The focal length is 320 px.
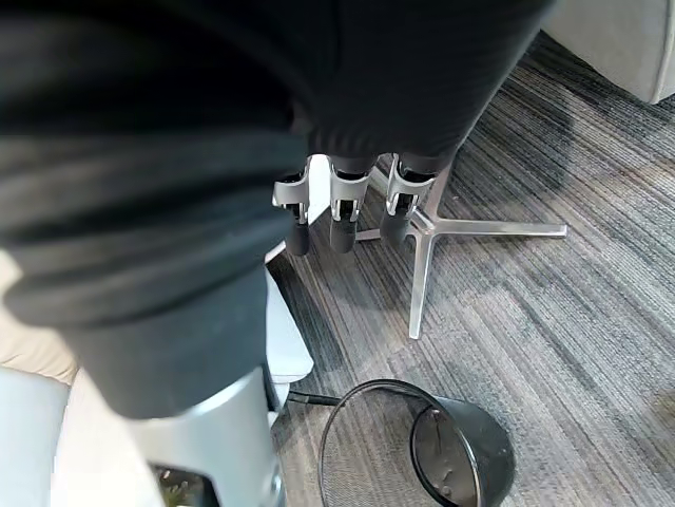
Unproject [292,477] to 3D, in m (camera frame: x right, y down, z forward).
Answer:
(-0.088, 0.539, 0.813)

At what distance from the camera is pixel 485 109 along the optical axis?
690 millimetres

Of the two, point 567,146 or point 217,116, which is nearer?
point 217,116

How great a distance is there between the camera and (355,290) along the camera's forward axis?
0.831m

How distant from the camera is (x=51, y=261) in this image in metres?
0.048

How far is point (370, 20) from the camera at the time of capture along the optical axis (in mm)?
47

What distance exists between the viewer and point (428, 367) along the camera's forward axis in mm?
645

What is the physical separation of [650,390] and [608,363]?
54 mm

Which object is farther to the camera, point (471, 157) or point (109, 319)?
point (471, 157)

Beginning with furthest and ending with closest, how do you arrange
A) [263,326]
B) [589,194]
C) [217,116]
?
[589,194], [263,326], [217,116]

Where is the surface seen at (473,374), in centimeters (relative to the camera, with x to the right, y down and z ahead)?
(26.6, 19.8, 58.3)

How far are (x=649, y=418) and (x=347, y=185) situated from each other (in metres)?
0.563

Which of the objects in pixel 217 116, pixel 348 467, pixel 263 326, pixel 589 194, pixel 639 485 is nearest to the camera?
pixel 217 116

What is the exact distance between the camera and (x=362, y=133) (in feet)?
0.231

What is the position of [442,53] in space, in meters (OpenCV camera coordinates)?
(0.019, -0.036, 0.053)

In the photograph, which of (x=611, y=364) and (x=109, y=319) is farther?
(x=611, y=364)

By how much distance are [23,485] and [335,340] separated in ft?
2.631

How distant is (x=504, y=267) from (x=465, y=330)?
13.8 centimetres

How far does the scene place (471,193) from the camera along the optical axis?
2.203 ft

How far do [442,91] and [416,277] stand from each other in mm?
642

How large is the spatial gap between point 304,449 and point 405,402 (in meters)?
0.323

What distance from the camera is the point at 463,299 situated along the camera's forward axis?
63.2 centimetres

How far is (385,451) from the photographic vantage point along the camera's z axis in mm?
659
